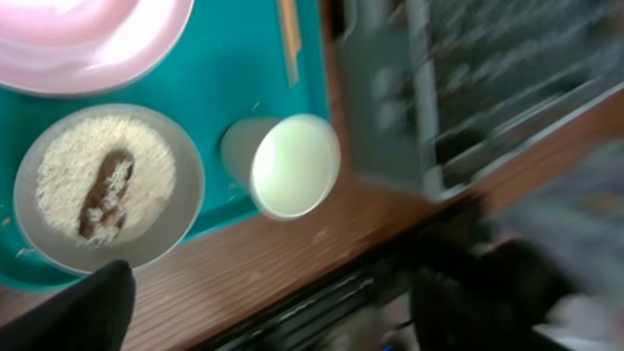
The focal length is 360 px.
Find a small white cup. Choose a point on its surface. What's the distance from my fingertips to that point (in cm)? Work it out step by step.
Where the fingertips would meet: pixel (270, 279), depth ~ 9.5 cm
Small white cup: pixel (281, 151), depth ~ 27.3 cm
Ahead = object depth - fingertip depth = 27.3 - 9.5 = 17.8 cm
Right of the fingertips ~ 0.6 cm
Down from the fingertips ~ -3.3 cm
Distance = sqrt(ahead**2 + right**2 + down**2) = sqrt(17.8**2 + 0.6**2 + (-3.3)**2) = 18.1 cm
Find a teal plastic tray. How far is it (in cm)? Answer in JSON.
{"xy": [217, 84], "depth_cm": 31.7}
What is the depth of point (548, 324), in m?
0.326
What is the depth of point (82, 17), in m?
0.236
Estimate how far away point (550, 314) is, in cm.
33.1
